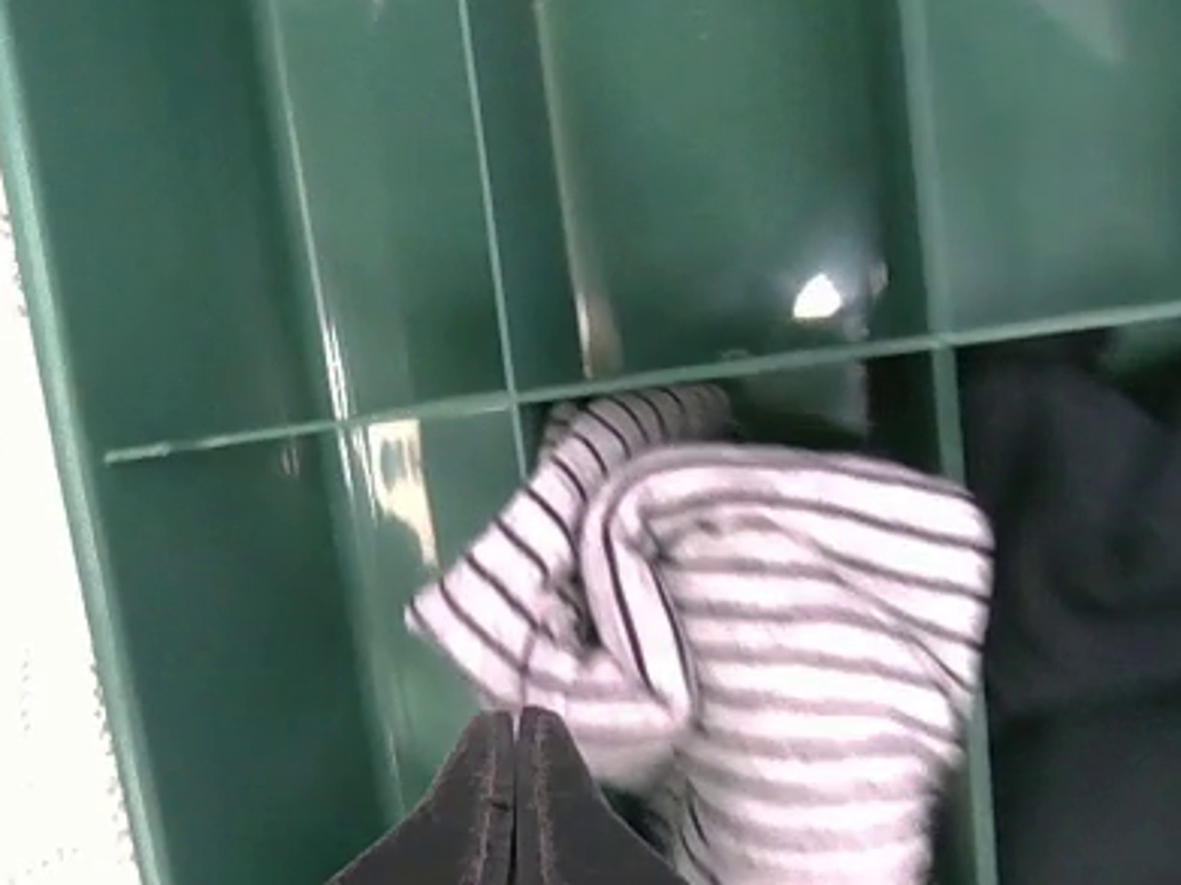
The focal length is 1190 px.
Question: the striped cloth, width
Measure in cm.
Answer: roughly 7.3 cm

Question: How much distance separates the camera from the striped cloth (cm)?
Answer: roughly 15.9 cm

